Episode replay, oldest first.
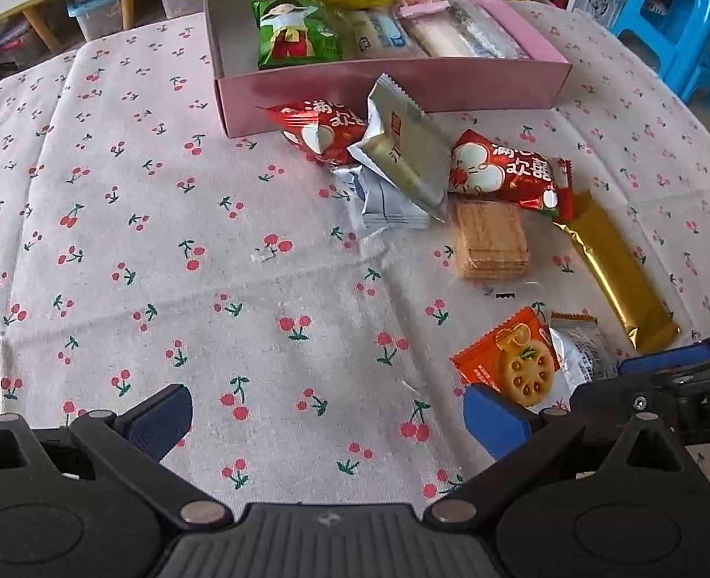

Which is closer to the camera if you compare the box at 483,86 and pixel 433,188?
Pixel 433,188

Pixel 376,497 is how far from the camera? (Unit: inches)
5.9 inches

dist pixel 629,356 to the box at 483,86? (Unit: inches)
7.4 inches

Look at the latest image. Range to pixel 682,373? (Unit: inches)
3.7 inches

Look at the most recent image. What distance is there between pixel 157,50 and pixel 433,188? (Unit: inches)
10.3 inches

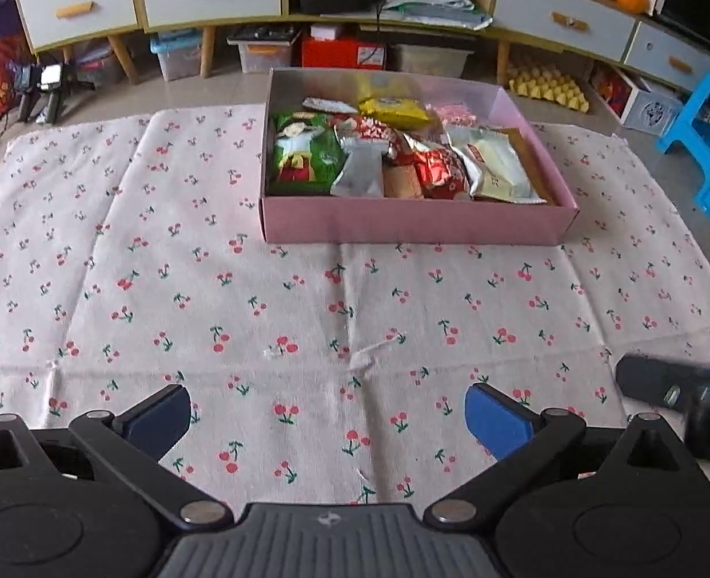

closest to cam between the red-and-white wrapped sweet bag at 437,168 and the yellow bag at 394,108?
The red-and-white wrapped sweet bag

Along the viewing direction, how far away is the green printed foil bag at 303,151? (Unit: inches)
11.5 inches

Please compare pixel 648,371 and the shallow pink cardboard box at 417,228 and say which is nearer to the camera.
Pixel 648,371

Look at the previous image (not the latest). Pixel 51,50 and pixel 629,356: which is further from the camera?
Pixel 51,50

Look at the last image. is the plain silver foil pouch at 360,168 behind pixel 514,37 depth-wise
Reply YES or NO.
NO

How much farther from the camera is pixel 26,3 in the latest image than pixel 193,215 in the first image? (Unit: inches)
18.7 inches

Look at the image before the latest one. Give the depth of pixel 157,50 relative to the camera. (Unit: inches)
11.1 inches

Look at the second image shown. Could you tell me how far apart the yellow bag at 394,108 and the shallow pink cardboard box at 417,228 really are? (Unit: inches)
5.1 inches

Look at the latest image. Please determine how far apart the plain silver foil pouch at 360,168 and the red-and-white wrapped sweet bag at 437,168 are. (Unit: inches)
2.2 inches

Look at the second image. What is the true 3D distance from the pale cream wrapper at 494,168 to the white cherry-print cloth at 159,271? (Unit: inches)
10.2 inches

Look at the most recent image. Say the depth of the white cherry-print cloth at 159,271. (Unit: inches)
11.0 inches

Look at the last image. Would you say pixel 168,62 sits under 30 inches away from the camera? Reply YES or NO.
NO

